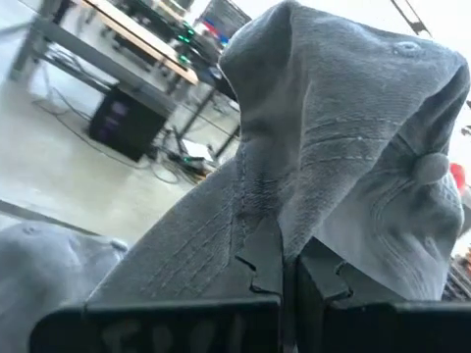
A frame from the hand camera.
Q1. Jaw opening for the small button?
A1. The breadth of the small button is about 0.5 inches.

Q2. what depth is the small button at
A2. From the viewpoint of this photo, the small button is 4.7 inches away.

